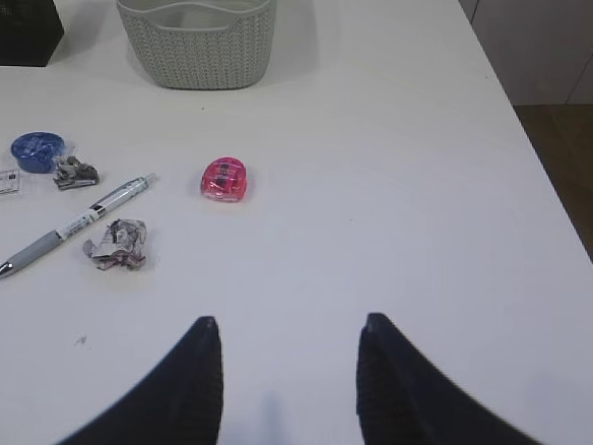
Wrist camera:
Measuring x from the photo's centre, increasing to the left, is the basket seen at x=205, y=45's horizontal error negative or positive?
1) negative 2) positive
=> 2
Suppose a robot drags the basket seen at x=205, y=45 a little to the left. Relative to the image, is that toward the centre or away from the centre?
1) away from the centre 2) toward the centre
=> 1
